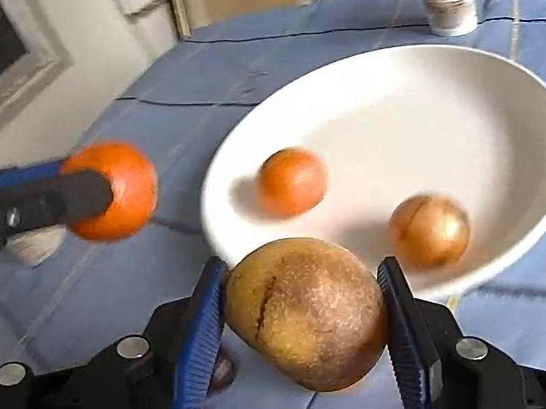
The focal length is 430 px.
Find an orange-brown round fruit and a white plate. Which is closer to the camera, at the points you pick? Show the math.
Orange-brown round fruit: at (430, 227), depth ≈ 20.9 cm
White plate: at (464, 124), depth ≈ 31.0 cm
Depths: 20.9 < 31.0
Closer to the camera: orange-brown round fruit
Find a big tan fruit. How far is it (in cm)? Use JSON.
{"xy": [303, 301], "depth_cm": 9.3}
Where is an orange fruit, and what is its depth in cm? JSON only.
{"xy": [130, 174], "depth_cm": 15.8}
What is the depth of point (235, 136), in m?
0.35
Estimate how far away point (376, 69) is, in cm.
37.3
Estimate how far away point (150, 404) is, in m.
0.07
